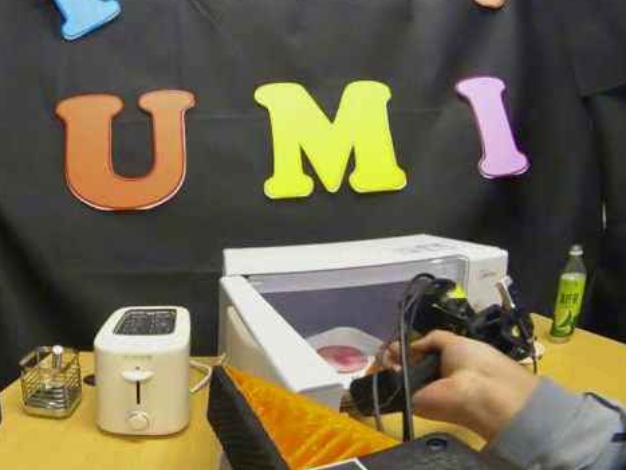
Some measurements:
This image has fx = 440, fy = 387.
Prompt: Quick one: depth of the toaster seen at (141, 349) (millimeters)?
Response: 458

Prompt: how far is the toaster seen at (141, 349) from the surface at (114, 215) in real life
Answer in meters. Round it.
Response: 0.48

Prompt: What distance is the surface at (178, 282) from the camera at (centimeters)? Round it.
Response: 89

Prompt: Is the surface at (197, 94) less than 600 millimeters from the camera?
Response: no

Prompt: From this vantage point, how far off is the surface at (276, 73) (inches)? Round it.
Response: 37

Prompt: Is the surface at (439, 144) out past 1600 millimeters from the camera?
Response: no

